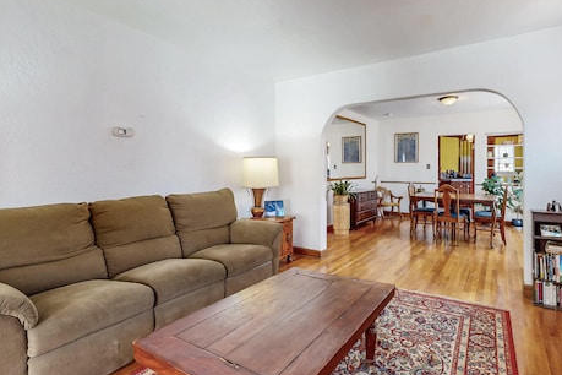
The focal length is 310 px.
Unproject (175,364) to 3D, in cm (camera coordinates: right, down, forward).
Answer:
(-39, 68, 131)

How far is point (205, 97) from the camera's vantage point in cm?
363

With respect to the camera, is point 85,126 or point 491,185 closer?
point 85,126

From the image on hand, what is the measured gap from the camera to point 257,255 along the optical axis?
9.69 feet

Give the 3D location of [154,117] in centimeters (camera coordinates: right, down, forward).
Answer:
(-120, -70, 319)

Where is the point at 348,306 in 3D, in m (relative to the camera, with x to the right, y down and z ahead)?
(0.38, 0.65, 1.70)

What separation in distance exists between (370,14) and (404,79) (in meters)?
1.21

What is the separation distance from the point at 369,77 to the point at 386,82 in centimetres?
24

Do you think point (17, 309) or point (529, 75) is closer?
point (17, 309)

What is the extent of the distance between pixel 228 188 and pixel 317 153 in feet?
4.15

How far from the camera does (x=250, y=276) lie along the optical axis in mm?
2937

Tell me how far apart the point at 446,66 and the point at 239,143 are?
260 centimetres

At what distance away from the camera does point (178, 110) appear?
3375 mm

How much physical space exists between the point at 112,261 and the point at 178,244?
54 cm

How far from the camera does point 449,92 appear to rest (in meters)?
3.07

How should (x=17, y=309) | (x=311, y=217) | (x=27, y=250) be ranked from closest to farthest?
1. (x=17, y=309)
2. (x=27, y=250)
3. (x=311, y=217)

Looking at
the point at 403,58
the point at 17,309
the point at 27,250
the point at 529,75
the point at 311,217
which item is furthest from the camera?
the point at 311,217

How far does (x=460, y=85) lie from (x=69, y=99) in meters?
3.57

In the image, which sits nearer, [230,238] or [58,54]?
[58,54]

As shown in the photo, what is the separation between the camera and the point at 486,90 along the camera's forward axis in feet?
9.32

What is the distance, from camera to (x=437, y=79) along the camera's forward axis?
3098 mm

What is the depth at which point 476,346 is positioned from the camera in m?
1.96

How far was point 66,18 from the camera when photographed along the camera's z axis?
2587mm
